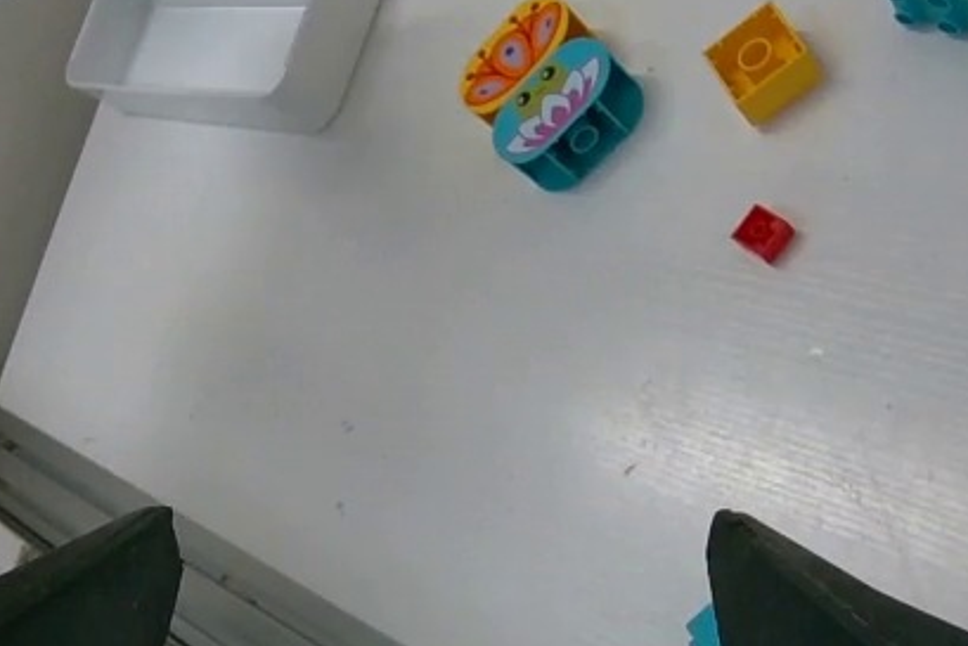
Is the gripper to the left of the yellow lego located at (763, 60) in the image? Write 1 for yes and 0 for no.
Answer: 1
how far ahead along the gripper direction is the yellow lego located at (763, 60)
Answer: Around 9.8 in.
